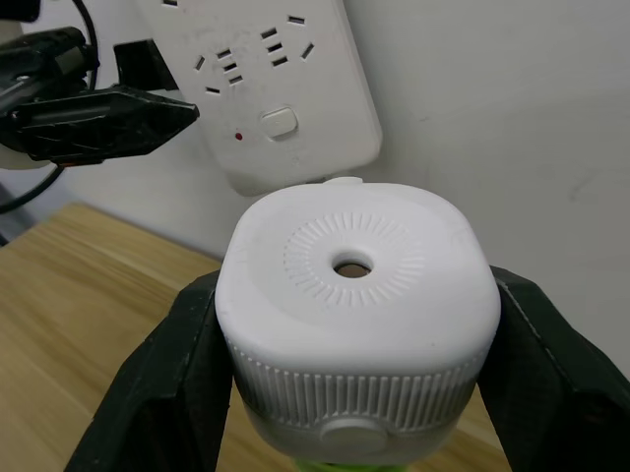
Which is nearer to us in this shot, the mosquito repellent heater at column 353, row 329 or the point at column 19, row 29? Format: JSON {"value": "mosquito repellent heater at column 353, row 329"}
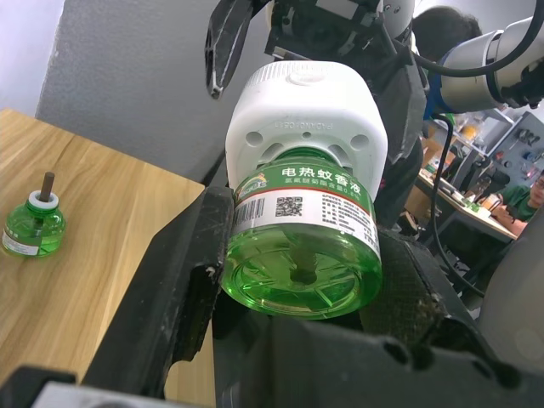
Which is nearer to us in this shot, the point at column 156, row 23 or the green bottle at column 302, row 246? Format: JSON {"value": "green bottle at column 302, row 246"}
